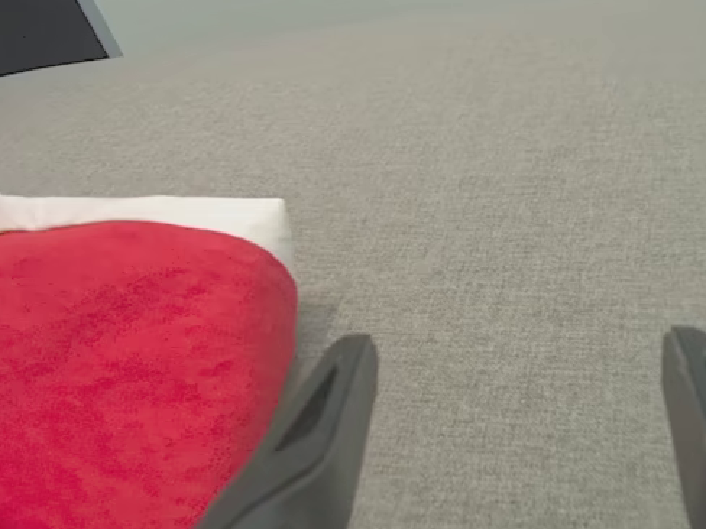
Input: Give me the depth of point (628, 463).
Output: approx. 155 millimeters
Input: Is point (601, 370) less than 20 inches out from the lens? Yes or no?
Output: yes
